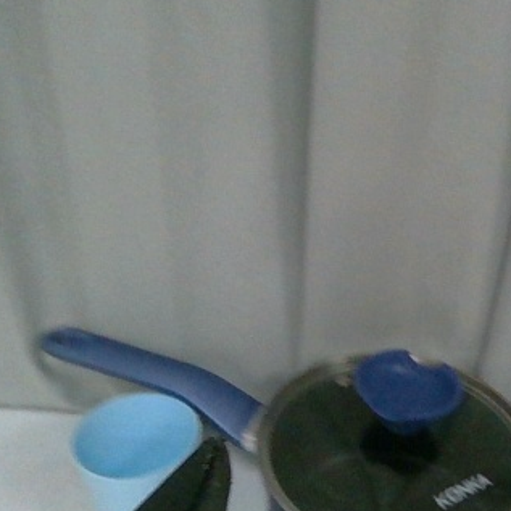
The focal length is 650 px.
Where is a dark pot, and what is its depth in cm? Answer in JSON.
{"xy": [427, 444], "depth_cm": 38.4}
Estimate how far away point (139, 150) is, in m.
0.37
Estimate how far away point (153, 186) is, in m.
0.38
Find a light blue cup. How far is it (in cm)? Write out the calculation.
Pixel: (134, 439)
Opposite edges: (87, 485), (174, 398)
Size in pixels = √((174 - 87)² + (485 - 398)²) = 123 px
Actual size ≈ 7.8 cm
Distance from the camera = focal length · actual size / size in pixels = 650 · 7.8 / 123 = 41.2 cm
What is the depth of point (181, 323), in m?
0.44
